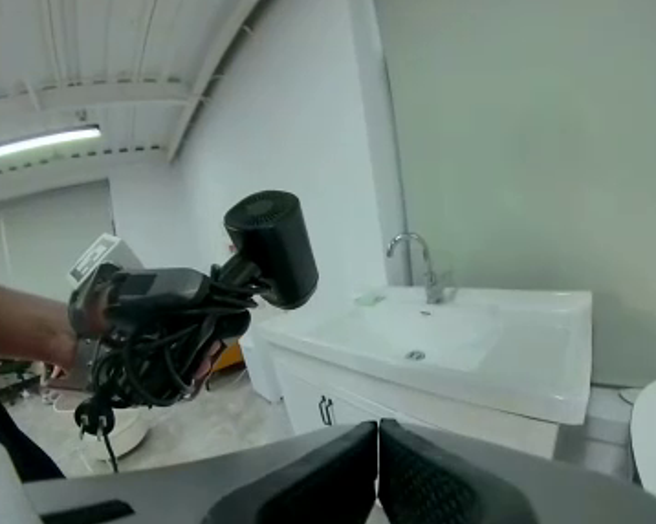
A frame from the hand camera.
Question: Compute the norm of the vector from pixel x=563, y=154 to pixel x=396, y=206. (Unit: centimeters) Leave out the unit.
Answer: 66

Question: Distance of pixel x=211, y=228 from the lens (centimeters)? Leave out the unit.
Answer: 303

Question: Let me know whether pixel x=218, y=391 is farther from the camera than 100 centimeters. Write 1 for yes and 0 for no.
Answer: 1

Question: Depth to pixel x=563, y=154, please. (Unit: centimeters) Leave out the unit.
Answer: 64

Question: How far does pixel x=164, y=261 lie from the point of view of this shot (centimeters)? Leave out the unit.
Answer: 422

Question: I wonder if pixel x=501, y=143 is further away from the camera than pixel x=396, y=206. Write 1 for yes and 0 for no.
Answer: 0

